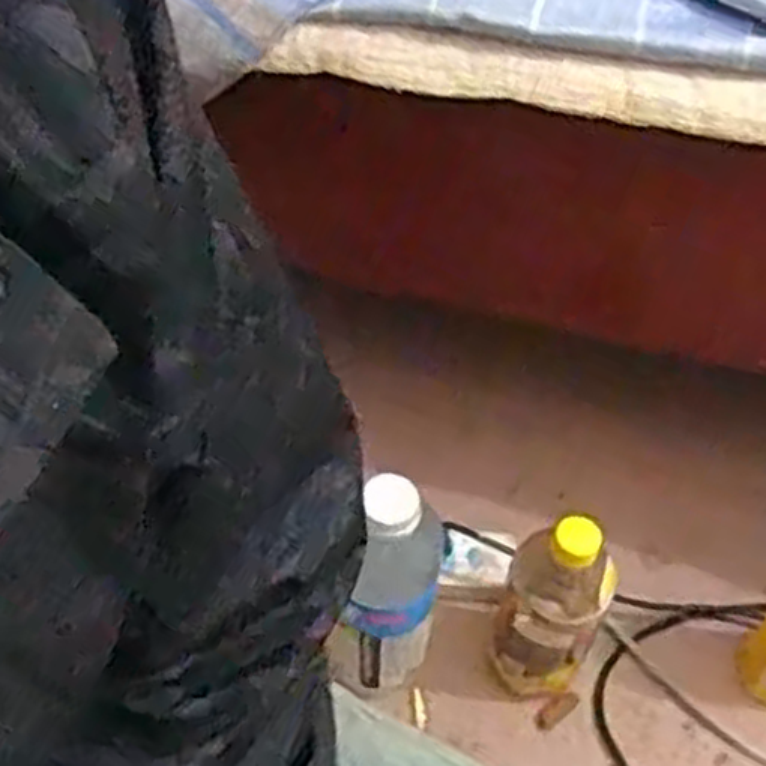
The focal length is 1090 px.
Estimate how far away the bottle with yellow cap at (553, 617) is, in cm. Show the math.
Edges: (589, 515), (513, 694)
True size ≈ 14.2 cm
Apparent size = √((589 − 513)² + (694 − 515)²) = 194 px
Depth = focal length × true size / apparent size = 1090 × 14.2 / 194 = 79.8 cm
